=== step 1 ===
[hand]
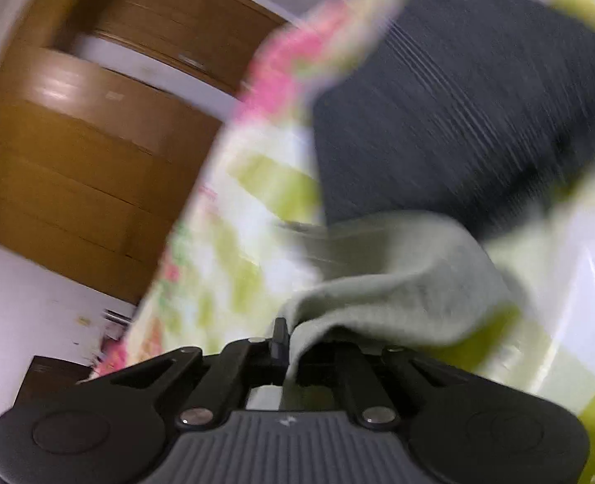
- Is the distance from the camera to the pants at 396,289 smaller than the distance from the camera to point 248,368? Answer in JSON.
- {"result": false}
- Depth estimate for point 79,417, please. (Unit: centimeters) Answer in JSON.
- {"result_cm": 4.2}
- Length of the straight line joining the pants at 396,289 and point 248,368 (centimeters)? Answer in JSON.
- {"result_cm": 6.1}
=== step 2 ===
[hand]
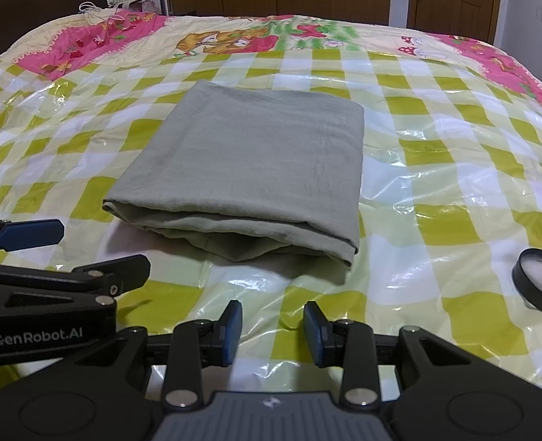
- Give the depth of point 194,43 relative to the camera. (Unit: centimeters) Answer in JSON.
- {"result_cm": 73.8}
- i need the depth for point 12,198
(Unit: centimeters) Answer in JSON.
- {"result_cm": 28.9}
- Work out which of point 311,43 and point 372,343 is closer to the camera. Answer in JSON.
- {"result": "point 372,343"}
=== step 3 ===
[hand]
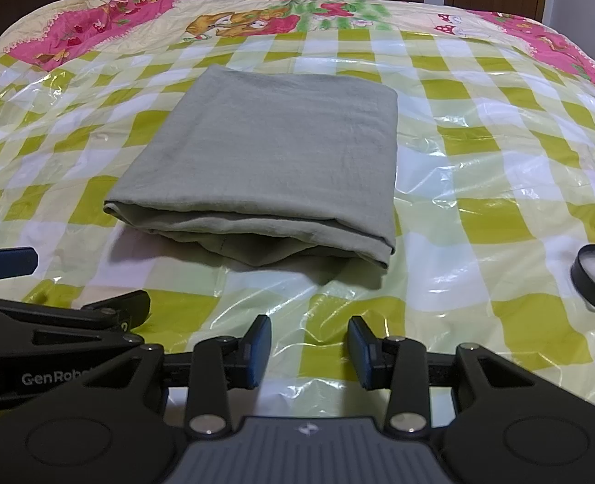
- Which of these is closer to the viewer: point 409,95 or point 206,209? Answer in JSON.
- {"result": "point 206,209"}
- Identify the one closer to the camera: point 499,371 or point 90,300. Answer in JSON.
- {"result": "point 499,371"}
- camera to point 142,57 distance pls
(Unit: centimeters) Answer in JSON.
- {"result_cm": 54.8}
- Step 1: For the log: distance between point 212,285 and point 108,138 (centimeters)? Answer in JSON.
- {"result_cm": 209.7}
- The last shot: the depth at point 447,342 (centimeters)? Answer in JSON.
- {"result_cm": 16.3}
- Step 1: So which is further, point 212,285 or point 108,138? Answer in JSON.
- {"result": "point 108,138"}
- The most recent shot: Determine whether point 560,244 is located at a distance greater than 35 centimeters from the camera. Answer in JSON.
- {"result": false}
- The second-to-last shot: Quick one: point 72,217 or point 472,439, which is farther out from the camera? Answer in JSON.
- {"result": "point 72,217"}
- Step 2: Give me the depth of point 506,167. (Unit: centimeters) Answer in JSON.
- {"result_cm": 28.1}
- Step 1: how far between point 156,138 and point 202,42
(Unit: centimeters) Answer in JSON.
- {"result_cm": 112.7}
